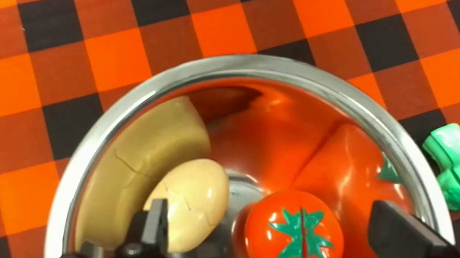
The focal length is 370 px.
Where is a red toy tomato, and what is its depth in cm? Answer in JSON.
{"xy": [294, 240], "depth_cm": 21.5}
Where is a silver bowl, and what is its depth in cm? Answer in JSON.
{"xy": [247, 66], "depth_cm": 19.6}
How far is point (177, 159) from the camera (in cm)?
23.6
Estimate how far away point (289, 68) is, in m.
0.196
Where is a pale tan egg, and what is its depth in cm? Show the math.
Position in the image: (198, 203)
Endpoints: (172, 169), (209, 234)
Span in pixels = √((209 − 172)² + (234 − 169)²) = 75 px
Real span ≈ 4.5 cm
Distance from the camera = focal length × real span / span in pixels = 370 × 4.5 / 75 = 22.2 cm
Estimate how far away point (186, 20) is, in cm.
28.2
